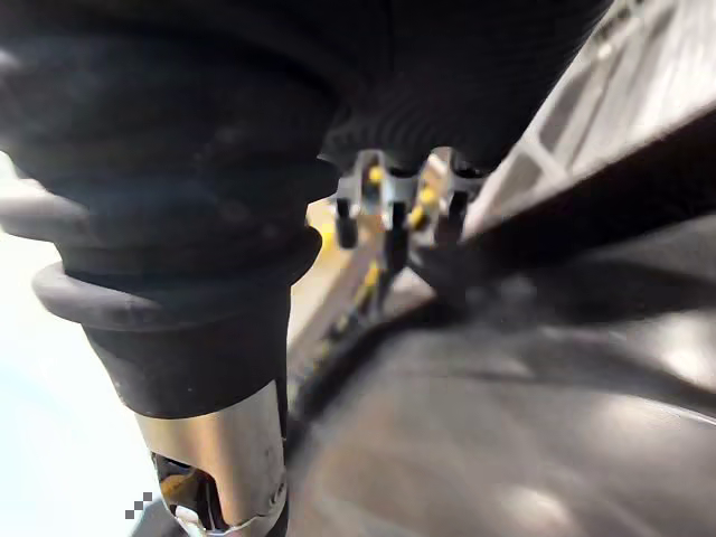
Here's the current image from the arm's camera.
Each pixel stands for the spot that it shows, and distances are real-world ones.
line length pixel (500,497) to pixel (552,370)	0.044 m
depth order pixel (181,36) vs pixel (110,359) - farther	pixel (110,359)
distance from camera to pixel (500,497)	0.103 m
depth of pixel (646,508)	0.068 m
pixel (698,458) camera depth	0.067 m
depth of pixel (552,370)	0.114 m
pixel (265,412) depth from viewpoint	0.094 m
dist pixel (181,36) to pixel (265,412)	0.085 m
